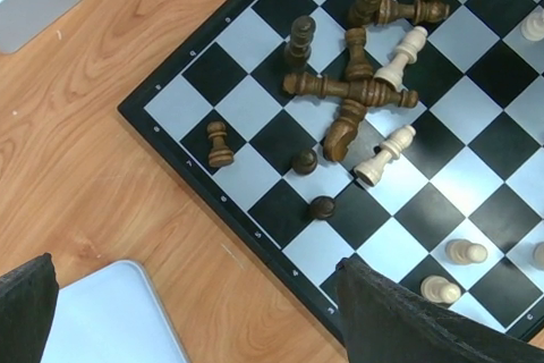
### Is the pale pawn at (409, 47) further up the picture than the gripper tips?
yes

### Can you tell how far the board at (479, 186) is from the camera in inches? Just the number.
11.8

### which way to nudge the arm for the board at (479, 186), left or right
right

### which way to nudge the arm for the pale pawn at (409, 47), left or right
right

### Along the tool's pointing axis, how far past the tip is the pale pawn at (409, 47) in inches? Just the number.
7.2

